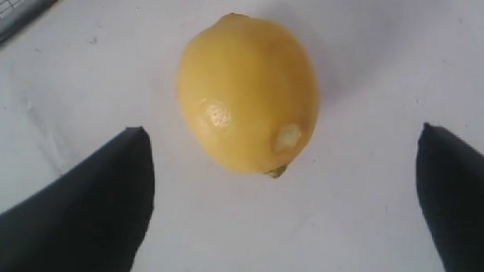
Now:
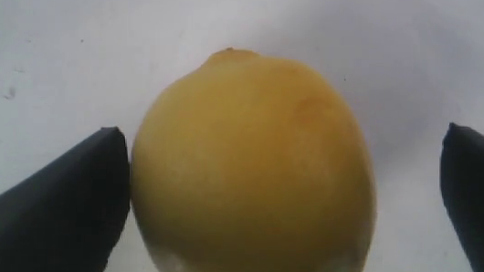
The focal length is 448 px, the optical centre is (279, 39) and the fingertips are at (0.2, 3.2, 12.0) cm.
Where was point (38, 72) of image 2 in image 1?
[110, 27]
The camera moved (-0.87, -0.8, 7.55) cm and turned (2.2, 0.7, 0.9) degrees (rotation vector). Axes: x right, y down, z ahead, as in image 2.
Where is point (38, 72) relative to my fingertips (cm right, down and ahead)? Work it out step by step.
Same point in image 1: (110, 27)
Lens distortion: small
With the camera's turn undone = (110, 27) rotated by (-2.2, -0.7, -0.9) degrees = (104, 47)
Shift in x = 104 - 38 = 66 px
Pixels from centre = 104 - 279 = -175 px
Depth = (focal length × move right - pixels from centre × move ahead) / shift = (448 × (-0.87) - (-175) × 7.55) / 66 = (-389.76 - (-1321.25)) / 66 = 931.49 / 66 = 14.1 cm
Right of the camera = (x - centre x) × depth / focal length = (38 - 279) × 14.1 / 448 = -7.6 cm
Down from the camera = (y - centre y) × depth / focal length = (72 - 39) × 14.1 / 448 = 1.0 cm
From the fingertips = (right, down, depth) - fingertips = (-7.6, 1.0, 14.1) - (0.2, 3.2, 12.0) = (-7.8, -2.2, 2.1) cm
Between the fingers? no
